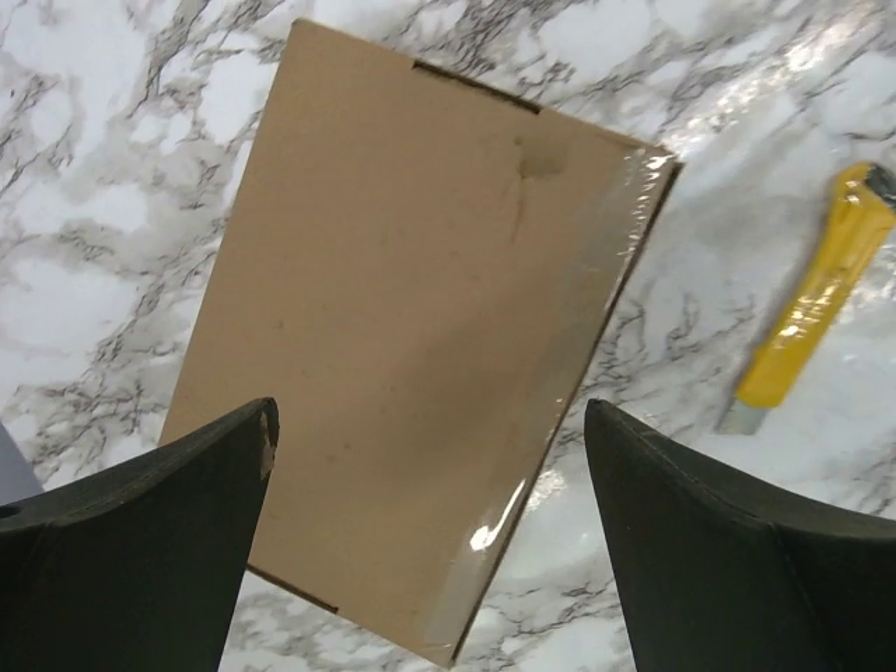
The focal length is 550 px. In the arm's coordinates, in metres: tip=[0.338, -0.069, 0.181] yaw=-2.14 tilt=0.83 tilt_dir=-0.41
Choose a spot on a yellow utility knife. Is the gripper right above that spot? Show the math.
Yellow utility knife: at (863, 209)
Going straight down, the gripper lands at: (476, 371)
Gap right in the picture ~ 0.180 m
Gap up in the picture ~ 0.075 m
Picture right, in the arm's axes = (cos(yaw), sin(yaw)) = (cos(-2.14), sin(-2.14)) = (-0.539, -0.842)
Picture up, in the arm's axes = (-sin(yaw), cos(yaw)) = (0.842, -0.539)
Move = gap right * picture right + gap up * picture up = 0.180 * (-0.539, -0.842) + 0.075 * (0.842, -0.539) = (-0.034, -0.192) m
New position = tip + move = (0.338, -0.069) + (-0.034, -0.192) = (0.304, -0.261) m
Distance to move = sqrt((-0.034)**2 + (-0.192)**2) = 0.195 m
Lined up (within 0.02 m)? 0.195 >= 0.02, so no
